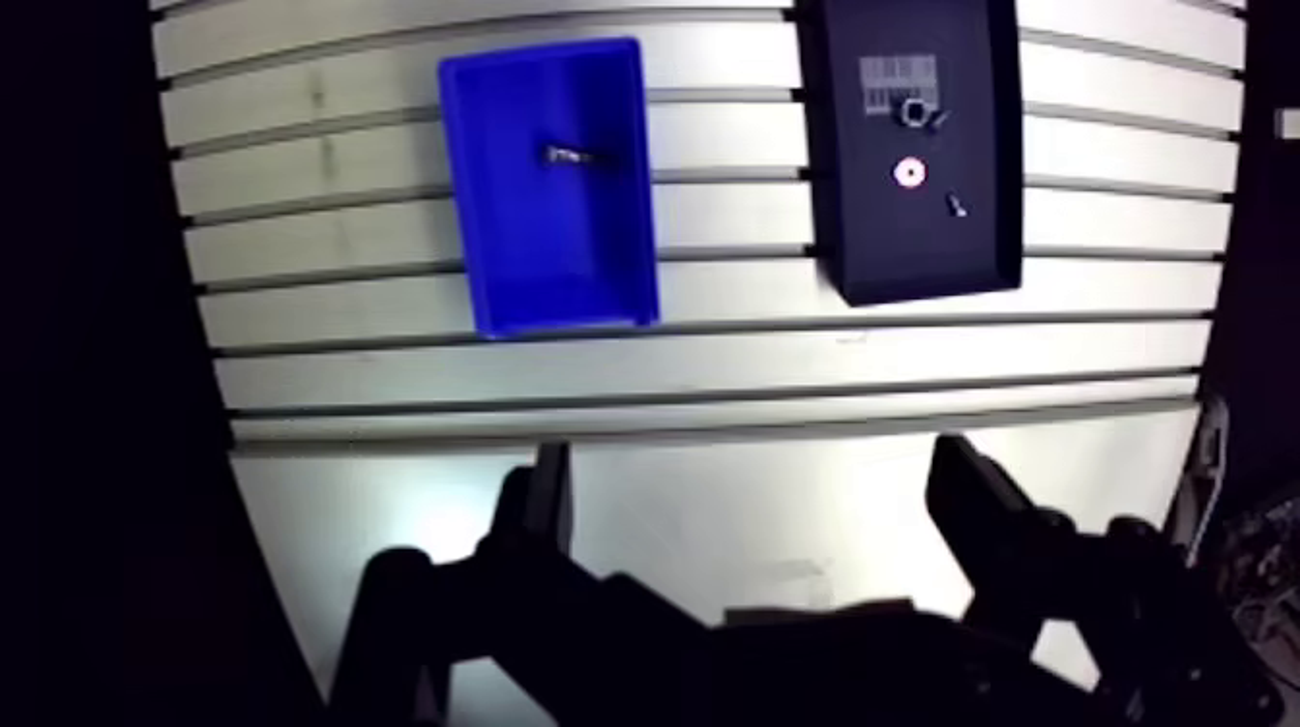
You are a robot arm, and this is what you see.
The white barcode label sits 41 cm from the camera.
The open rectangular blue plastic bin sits 46 cm from the camera.
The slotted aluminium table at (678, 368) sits 49 cm from the camera.
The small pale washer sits 43 cm from the camera.
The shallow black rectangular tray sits 45 cm from the camera.
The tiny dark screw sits 43 cm from the camera.
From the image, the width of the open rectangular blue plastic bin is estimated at 10 cm.
